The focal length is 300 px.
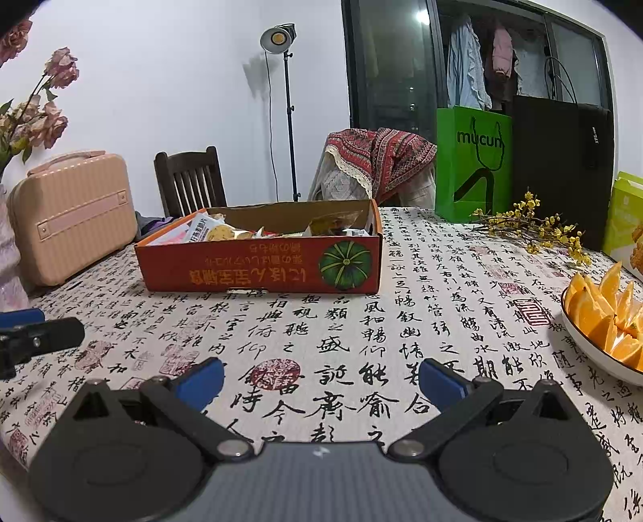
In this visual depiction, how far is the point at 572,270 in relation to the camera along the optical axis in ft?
1.239

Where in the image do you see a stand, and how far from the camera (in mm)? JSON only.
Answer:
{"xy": [281, 40], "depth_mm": 1286}

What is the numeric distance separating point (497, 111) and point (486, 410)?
329.1cm

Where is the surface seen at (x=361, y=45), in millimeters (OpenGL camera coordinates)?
(275, 1706, -1559)

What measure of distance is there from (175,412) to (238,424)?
13.7cm

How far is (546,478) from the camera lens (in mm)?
37

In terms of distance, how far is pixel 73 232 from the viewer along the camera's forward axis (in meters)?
0.445

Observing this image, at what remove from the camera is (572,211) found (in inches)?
18.05

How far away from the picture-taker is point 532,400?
6.6cm

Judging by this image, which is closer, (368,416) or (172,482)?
(172,482)

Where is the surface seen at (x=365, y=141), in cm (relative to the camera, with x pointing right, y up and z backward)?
(19.1, 65.8, -120.6)

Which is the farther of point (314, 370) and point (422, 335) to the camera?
point (422, 335)

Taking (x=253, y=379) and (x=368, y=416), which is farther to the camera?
(x=253, y=379)

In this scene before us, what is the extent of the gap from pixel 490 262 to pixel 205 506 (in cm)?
47.7

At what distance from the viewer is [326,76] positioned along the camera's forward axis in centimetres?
161.3

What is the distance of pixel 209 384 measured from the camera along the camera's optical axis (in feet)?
0.361

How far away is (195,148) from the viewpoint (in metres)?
1.125

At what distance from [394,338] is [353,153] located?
1.133m
